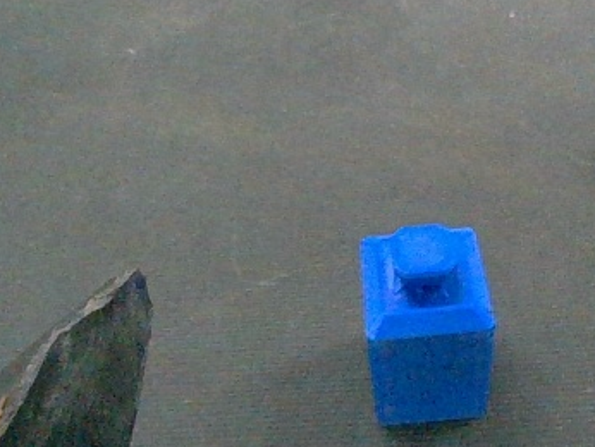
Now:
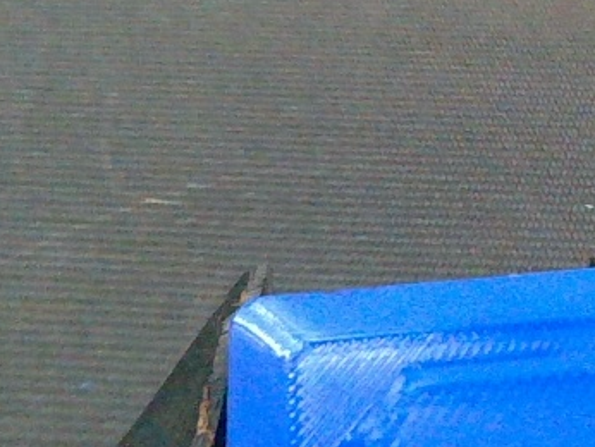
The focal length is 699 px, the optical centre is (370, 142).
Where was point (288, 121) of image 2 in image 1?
[325, 240]
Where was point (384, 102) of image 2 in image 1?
[373, 227]
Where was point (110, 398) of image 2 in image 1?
[255, 369]
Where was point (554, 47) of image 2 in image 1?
[458, 192]
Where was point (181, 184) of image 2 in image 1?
[276, 274]
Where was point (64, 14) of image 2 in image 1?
[202, 198]
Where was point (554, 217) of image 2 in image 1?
hidden
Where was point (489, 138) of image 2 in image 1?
hidden
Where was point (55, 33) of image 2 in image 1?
[199, 208]
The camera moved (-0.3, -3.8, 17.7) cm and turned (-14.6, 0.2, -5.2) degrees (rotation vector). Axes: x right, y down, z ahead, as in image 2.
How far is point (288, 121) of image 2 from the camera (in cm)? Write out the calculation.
Match in image 1: (325, 240)
Lens distortion: small
With the camera's turn undone = (325, 240) rotated by (14.6, -0.2, 5.2) degrees = (322, 57)
Parallax in y = 57 − 121 = -64 px
Pixels from centre = 57 − 142 = -85 px
Depth = (focal length × move down − pixels from centre × move ahead) ÷ parallax = (699 × (-3.8) − (-85) × 17.7) ÷ (-64) = (-2656.2 − (-1504.5)) ÷ (-64) = -1151.7 ÷ (-64) = 18.0 cm
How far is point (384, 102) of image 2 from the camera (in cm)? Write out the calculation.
Match in image 1: (373, 227)
Lens distortion: small
With the camera's turn undone = (373, 227) rotated by (14.6, -0.2, 5.2) degrees = (371, 48)
Parallax in y = 48 − 102 = -54 px
Pixels from centre = 48 − 142 = -94 px
Depth = (focal length × move down − pixels from centre × move ahead) ÷ parallax = (699 × (-3.8) − (-94) × 17.7) ÷ (-54) = (-2656.2 − (-1663.8)) ÷ (-54) = -992.4 ÷ (-54) = 18.4 cm
